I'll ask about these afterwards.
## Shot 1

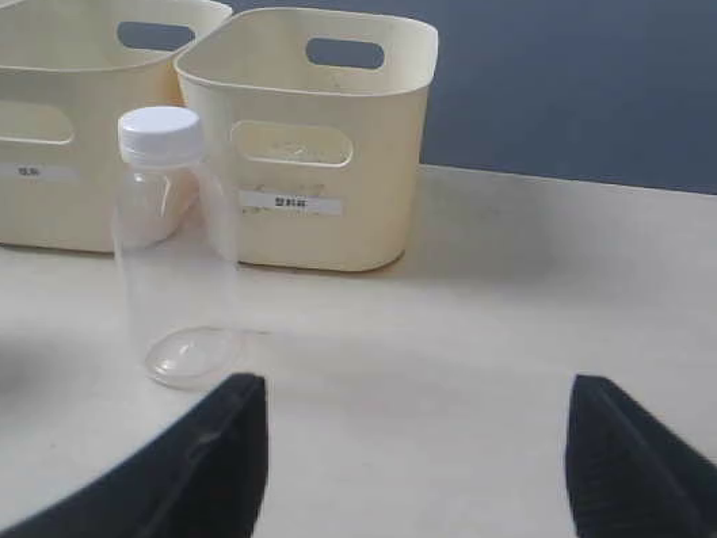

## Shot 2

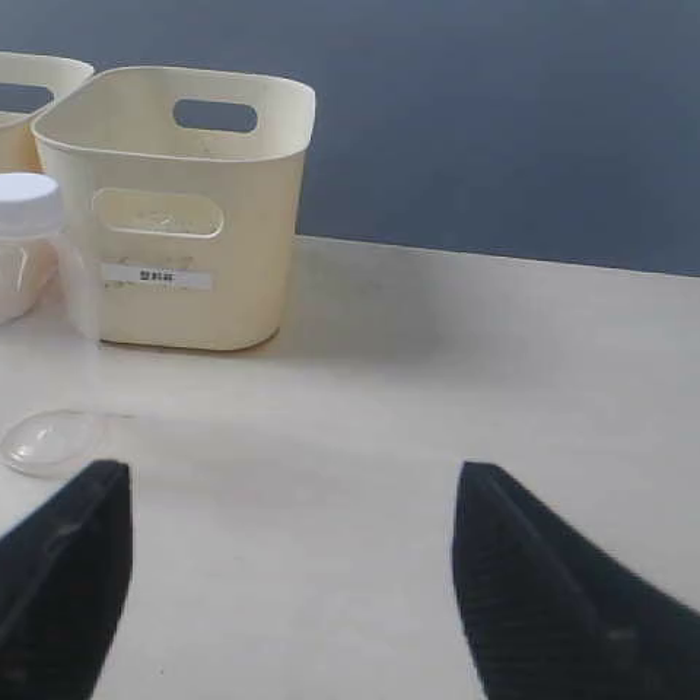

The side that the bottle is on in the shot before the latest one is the left.
